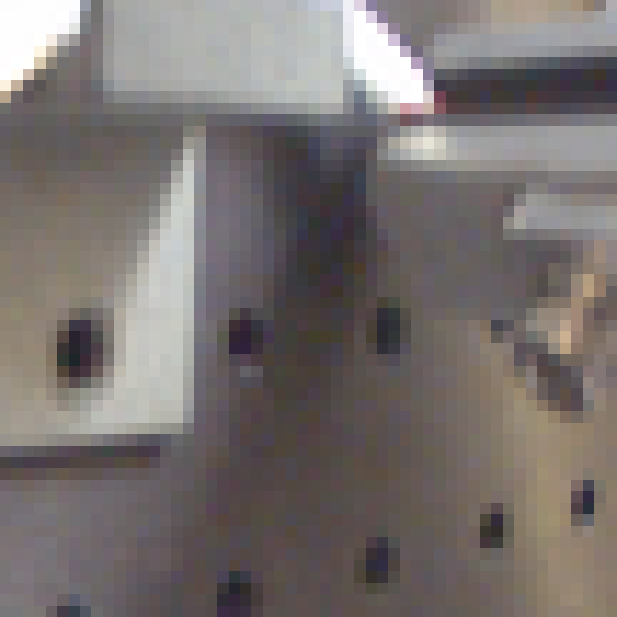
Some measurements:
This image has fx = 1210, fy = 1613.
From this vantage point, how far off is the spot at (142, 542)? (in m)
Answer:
It's 0.141 m away.
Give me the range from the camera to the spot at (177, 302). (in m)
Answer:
About 0.137 m.
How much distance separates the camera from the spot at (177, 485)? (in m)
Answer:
Roughly 0.144 m.
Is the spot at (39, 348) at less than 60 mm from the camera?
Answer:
Nope.
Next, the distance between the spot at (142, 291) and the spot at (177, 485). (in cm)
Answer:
That's roughly 2.0 cm.
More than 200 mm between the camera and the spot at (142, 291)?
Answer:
Nope.
